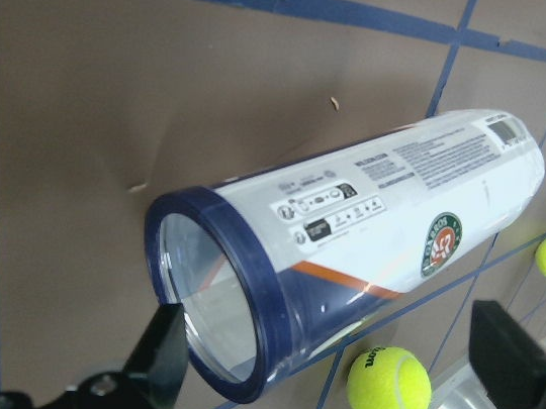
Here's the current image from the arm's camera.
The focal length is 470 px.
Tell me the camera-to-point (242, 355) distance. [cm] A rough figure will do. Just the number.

18

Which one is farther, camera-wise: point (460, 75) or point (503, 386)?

point (460, 75)

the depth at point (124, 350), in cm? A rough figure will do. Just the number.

21

